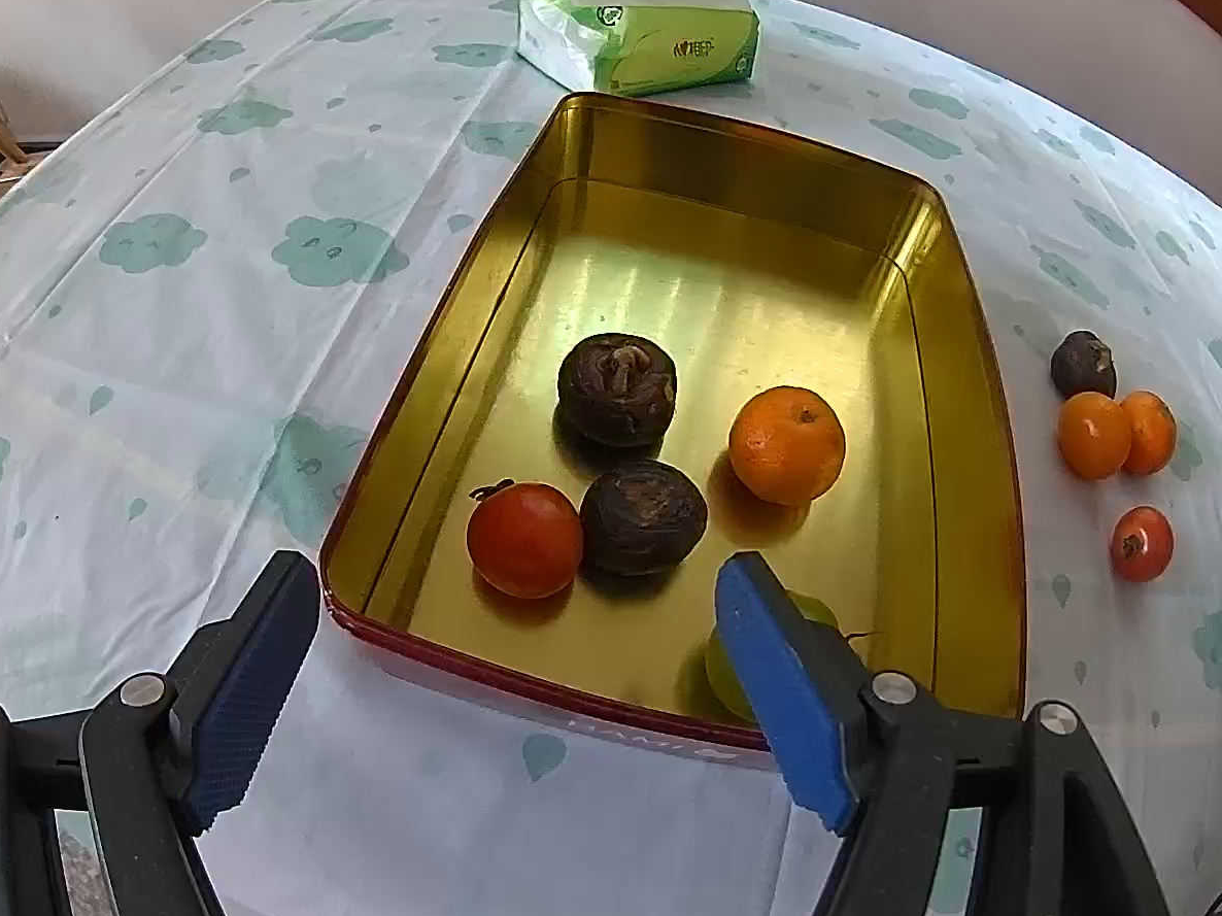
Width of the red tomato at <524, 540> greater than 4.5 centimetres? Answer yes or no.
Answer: No
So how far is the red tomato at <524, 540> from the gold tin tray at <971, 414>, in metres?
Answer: Roughly 0.156 metres.
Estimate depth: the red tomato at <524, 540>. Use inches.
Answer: The red tomato at <524, 540> sits about 6.4 inches away.
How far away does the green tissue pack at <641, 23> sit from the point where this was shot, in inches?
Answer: It's about 12.5 inches away.
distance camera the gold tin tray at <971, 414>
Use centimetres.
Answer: 17.6 centimetres or so.
